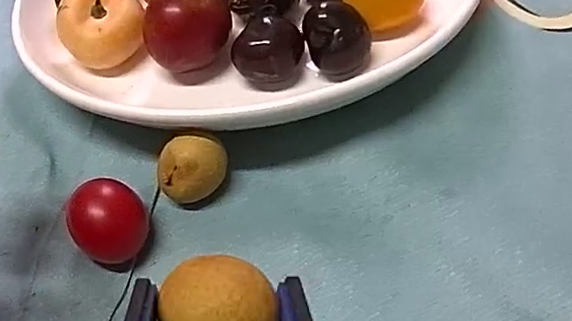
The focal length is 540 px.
Input: How wide is the red tomato from the gripper's point of view?
A. 0.018 metres
B. 0.034 metres
Output: B
Input: How much is the width of the small pear @ 194,167?
A. 0.027 metres
B. 0.013 metres
C. 0.055 metres
D. 0.112 metres
Output: A
Input: how far is it the smaller brownish-yellow pear @ 217,310 to the red tomato @ 107,220
A. 0.966 metres
B. 0.094 metres
C. 0.444 metres
D. 0.204 metres
Output: B
Input: Which one's nearer, the smaller brownish-yellow pear @ 217,310 or the red tomato?
A. the red tomato
B. the smaller brownish-yellow pear
Output: B
